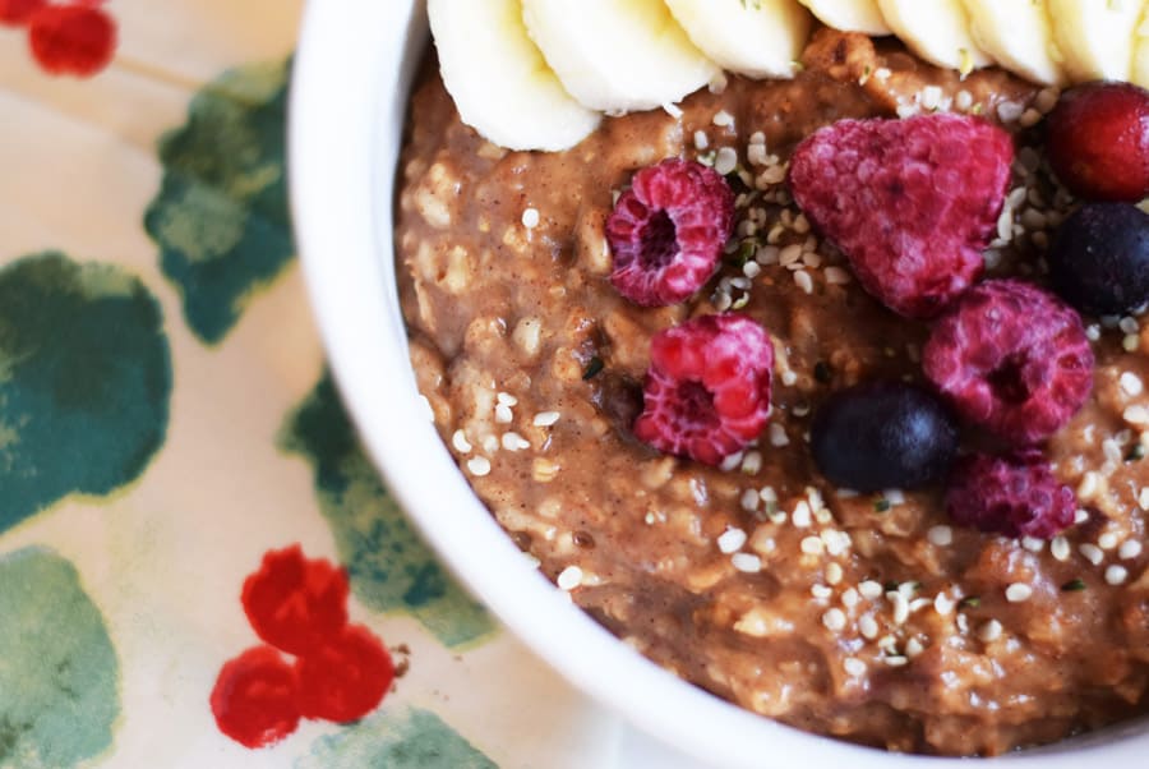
Operator: For point (37, 157) and point (878, 245), whose distance to the camera is larger?
[a] point (37, 157)
[b] point (878, 245)
Robot: a
Operator: How far into the scene is the blueberry at pixel (884, 437), counting from the camera?
[a] 0.35 m
[b] 0.19 m
Robot: b
Operator: Tell me how far into the scene the frozen raspberry at pixel (907, 201) sits, measured from the camera.
[a] 0.06 m
[b] 0.11 m
[c] 0.04 m
[d] 0.19 m
Robot: d
Operator: Can you tell how far point (545, 308) is from the camera?
[a] 0.06 m
[b] 0.20 m
[c] 0.04 m
[d] 0.11 m
Robot: b
